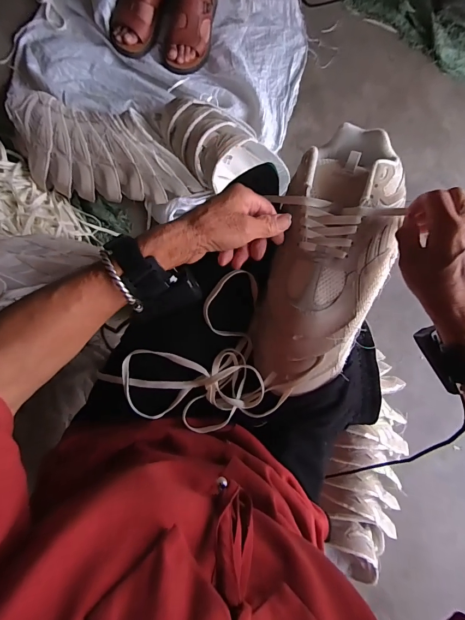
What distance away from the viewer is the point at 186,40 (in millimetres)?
1005

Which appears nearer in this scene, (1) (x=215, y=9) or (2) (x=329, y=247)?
(2) (x=329, y=247)

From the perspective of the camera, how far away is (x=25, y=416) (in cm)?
63.9

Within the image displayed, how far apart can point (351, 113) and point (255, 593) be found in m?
1.260

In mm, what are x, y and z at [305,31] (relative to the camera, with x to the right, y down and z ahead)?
(236, -893, 1085)

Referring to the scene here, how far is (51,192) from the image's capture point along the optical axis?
0.893 m

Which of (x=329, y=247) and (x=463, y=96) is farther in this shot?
(x=463, y=96)

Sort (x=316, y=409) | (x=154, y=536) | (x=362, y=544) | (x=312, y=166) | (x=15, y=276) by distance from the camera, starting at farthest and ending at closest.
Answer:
(x=362, y=544)
(x=15, y=276)
(x=316, y=409)
(x=312, y=166)
(x=154, y=536)

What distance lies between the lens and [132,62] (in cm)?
103.4

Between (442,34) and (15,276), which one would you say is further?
(442,34)

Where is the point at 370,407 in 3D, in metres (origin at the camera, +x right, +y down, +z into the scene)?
(0.192, 0.136, 0.470)

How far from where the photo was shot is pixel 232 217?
0.303 m

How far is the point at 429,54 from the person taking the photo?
1.146m

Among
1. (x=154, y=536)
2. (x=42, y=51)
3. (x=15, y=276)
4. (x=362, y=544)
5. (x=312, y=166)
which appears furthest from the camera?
(x=42, y=51)

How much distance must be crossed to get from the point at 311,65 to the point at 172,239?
1.120m

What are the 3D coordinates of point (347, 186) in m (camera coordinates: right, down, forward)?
(0.127, -0.137, 0.375)

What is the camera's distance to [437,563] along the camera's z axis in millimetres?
926

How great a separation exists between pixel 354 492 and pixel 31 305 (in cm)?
84.7

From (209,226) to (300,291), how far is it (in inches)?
5.01

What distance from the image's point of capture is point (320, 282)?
1.168ft

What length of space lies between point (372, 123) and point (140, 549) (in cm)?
130.1

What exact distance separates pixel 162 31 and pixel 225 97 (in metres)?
0.299

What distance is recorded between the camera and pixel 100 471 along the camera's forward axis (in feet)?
1.205
